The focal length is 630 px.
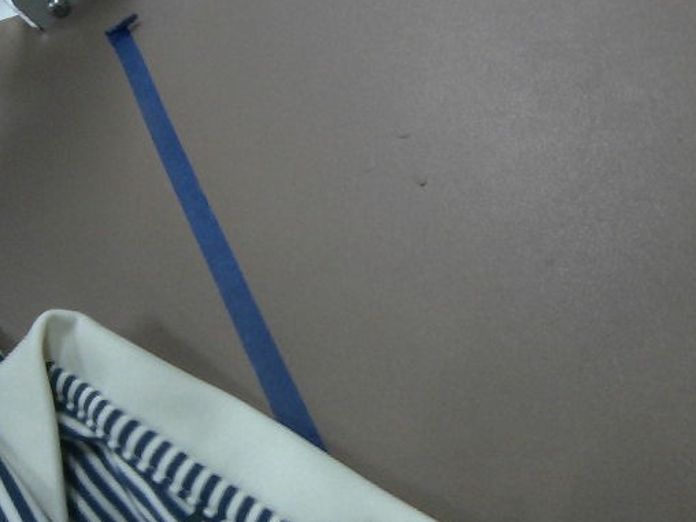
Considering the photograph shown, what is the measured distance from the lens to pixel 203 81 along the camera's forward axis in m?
0.268

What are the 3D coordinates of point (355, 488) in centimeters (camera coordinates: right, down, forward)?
(0.2, 6.2, 17.7)

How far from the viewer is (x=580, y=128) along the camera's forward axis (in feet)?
0.663

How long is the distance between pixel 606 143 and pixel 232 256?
133 millimetres

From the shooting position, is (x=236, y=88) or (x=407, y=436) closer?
(x=407, y=436)

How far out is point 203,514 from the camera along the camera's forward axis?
189 mm

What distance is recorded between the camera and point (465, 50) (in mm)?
229

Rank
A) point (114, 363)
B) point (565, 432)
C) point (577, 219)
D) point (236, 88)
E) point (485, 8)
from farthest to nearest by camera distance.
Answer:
point (236, 88)
point (485, 8)
point (114, 363)
point (577, 219)
point (565, 432)

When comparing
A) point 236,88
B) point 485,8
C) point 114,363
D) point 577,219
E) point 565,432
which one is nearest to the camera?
point 565,432

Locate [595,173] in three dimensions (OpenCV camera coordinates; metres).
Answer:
(0.078, -0.028, 0.195)

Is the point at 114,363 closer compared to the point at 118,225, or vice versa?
the point at 114,363

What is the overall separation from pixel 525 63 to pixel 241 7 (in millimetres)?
131

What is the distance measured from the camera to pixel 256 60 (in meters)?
0.262

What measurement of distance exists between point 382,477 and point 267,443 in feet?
0.115

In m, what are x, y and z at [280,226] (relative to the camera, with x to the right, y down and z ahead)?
(-0.024, -0.012, 0.227)

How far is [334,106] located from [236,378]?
0.349ft

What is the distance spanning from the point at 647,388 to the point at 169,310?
157 mm

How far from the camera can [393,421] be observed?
18.8 cm

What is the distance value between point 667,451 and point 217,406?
128 mm

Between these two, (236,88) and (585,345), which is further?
(236,88)

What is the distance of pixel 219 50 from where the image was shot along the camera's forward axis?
0.893ft

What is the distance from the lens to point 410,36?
0.789 ft

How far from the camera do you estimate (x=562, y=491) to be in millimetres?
166
